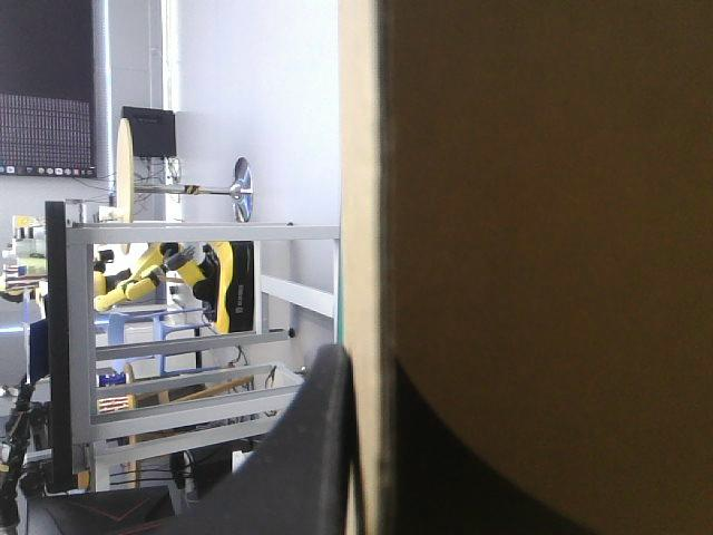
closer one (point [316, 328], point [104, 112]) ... Point [316, 328].
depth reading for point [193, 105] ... 444cm.
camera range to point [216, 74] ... 380cm.
